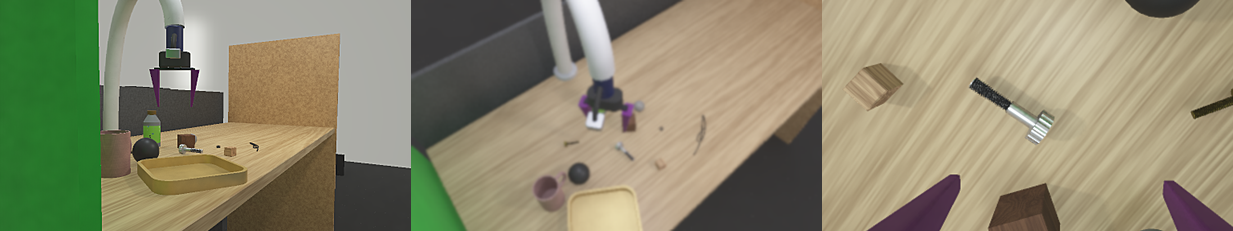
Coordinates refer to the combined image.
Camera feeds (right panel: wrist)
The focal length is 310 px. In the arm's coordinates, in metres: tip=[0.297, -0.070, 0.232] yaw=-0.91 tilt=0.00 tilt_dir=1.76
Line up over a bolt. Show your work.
Bolt: at (1016, 111)
Where the gripper would land: (1066, 99)
Error right in the image ≈ -0.041 m
Error up in the image ≈ -0.007 m
Image right, in the arm's axes = (cos(yaw), sin(yaw)) = (cos(-0.91), sin(-0.91)) = (0.614, -0.790)
Image up, in the arm's axes = (-sin(yaw), cos(yaw)) = (0.790, 0.614)
Move = error right × image right + error up × image up = -0.041 × (0.614, -0.790) + (-0.007) × (0.790, 0.614) = (-0.031, 0.028) m
Goal = tip + move = (0.297, -0.070) + (-0.031, 0.028) = (0.266, -0.042) m
Length of the move = √((-0.031)² + 0.028²) = 0.042 m
Lined up to begin with (within 0.02 m)? 0.042 ≥ 0.02, so no
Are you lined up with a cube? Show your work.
Cube: at (1026, 216)
Where the gripper would land: (1066, 99)
Error right in the image ≈ -0.028 m
Error up in the image ≈ -0.087 m
Image right, in the arm's axes = (cos(yaw), sin(yaw)) = (cos(-0.91), sin(-0.91)) = (0.614, -0.790)
Image up, in the arm's axes = (-sin(yaw), cos(yaw)) = (0.790, 0.614)
Move = error right × image right + error up × image up = -0.028 × (0.614, -0.790) + (-0.087) × (0.790, 0.614) = (-0.086, -0.031) m
Goal = tip + move = (0.297, -0.070) + (-0.086, -0.031) = (0.211, -0.101) m
Length of the move = √((-0.086)² + (-0.031)²) = 0.091 m
Lined up (within 0.02 m)? 0.091 ≥ 0.02, so no
